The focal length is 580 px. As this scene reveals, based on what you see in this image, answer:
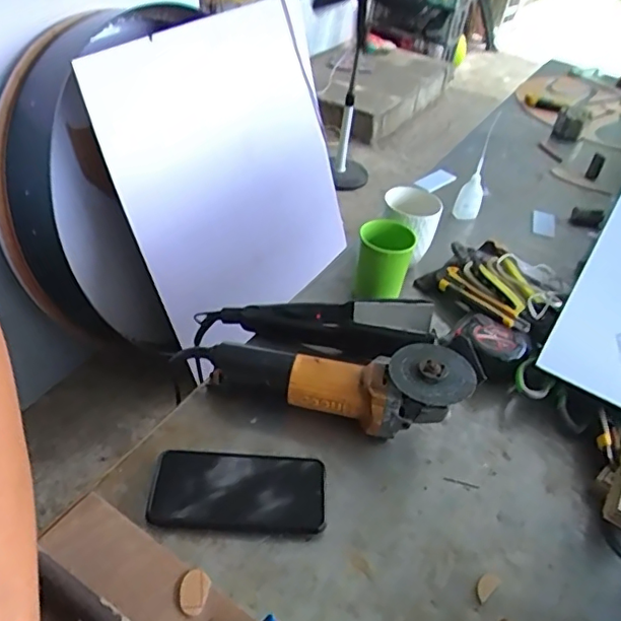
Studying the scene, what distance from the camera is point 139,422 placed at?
1518mm

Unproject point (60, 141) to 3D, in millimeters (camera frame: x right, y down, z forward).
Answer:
(-555, -375, 1288)

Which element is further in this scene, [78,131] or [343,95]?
[343,95]

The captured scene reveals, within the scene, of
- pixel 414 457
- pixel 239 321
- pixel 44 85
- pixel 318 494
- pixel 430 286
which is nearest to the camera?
pixel 318 494

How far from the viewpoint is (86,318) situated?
1.277 metres

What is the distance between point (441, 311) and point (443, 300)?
0.055 feet

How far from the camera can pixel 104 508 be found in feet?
1.721

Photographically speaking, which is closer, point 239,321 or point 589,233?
point 239,321

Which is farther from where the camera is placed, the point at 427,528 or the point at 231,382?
the point at 231,382

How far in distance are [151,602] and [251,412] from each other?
0.217 m

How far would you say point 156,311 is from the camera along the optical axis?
4.589 feet

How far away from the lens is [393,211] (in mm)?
808

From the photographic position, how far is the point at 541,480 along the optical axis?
618 millimetres

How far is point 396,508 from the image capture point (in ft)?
1.901

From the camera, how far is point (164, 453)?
585 millimetres

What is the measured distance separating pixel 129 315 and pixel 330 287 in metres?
0.711

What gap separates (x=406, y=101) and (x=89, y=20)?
1.741m

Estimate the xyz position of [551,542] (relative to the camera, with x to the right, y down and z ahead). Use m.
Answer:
(0.238, 0.229, 0.574)

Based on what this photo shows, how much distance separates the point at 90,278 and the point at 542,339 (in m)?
1.029

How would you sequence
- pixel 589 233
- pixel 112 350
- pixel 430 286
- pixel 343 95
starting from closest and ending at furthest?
pixel 430 286 → pixel 589 233 → pixel 112 350 → pixel 343 95

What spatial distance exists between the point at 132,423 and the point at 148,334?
0.907 ft

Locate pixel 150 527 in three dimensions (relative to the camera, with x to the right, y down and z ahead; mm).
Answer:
(-147, 199, 534)

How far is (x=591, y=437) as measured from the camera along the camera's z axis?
0.653 m
